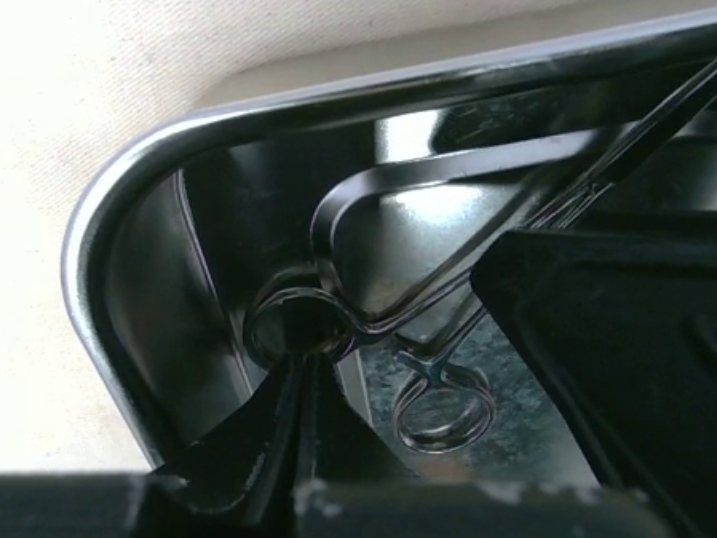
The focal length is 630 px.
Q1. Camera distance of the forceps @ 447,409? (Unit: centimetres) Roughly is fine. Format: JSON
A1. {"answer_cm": 17}

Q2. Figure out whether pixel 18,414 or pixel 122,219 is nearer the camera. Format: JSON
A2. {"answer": "pixel 122,219"}

